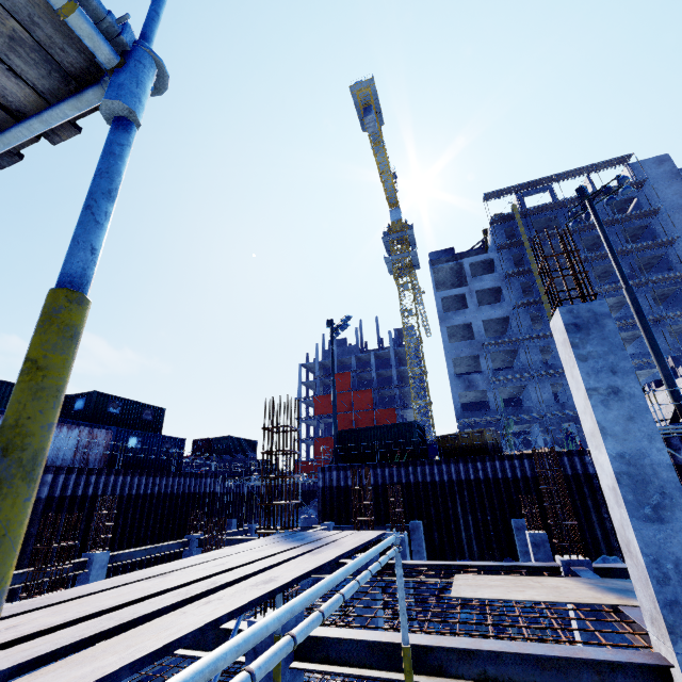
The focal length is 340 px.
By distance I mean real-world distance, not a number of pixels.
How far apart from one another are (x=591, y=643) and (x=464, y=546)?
16.6m

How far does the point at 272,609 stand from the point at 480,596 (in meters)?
3.49

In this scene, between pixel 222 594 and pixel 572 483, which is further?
pixel 572 483

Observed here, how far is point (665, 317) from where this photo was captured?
1278 inches

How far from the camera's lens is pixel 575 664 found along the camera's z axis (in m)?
3.85

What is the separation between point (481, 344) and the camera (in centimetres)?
3822

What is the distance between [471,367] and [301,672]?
42.3 metres

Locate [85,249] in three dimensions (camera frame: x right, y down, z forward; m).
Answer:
(-0.69, -0.25, 0.93)

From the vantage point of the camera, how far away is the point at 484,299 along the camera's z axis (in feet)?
144

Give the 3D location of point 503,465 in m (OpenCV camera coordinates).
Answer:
(9.37, 7.16, 19.67)

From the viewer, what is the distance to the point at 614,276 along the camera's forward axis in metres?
39.4

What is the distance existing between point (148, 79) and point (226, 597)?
2185 millimetres

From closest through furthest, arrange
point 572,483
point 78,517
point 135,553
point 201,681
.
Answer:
point 201,681
point 135,553
point 78,517
point 572,483

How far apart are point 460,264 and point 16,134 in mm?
46110

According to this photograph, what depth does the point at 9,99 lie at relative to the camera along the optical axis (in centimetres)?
139

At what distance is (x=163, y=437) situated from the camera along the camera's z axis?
79.3ft

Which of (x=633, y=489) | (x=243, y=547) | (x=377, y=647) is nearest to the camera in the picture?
(x=243, y=547)

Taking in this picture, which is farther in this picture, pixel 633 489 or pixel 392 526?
pixel 392 526

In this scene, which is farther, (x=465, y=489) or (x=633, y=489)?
(x=465, y=489)

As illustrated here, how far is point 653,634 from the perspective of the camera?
3848mm

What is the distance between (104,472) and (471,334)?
131ft

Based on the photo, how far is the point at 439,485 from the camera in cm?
2030

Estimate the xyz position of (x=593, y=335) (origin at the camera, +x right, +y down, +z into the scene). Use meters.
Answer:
(3.53, -0.08, 4.77)
